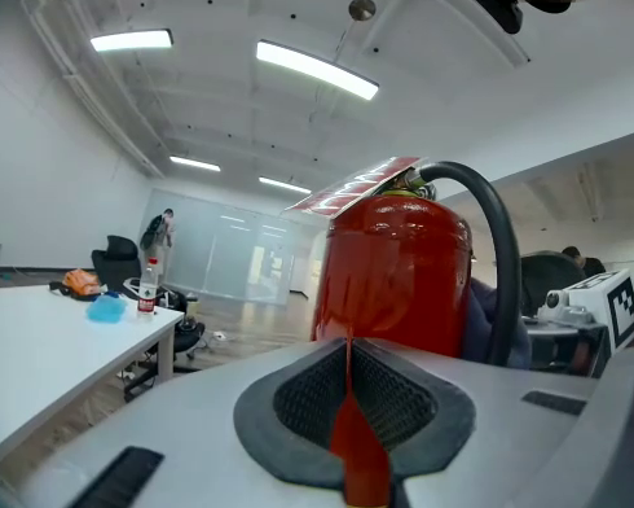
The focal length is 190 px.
The image puts point (450, 284) at a depth of 0.11 meters.
The image puts the cylinder @ (397, 270) at a depth of 0.12 meters.
The image puts point (366, 136) at a depth of 3.39 meters.
The image puts point (476, 117) at a depth of 1.58 meters.
The image puts point (220, 312) at a depth of 3.60 meters.
The image puts point (326, 119) at a depth of 3.20 meters.
The camera sees point (357, 86) at a depth of 1.51 meters.
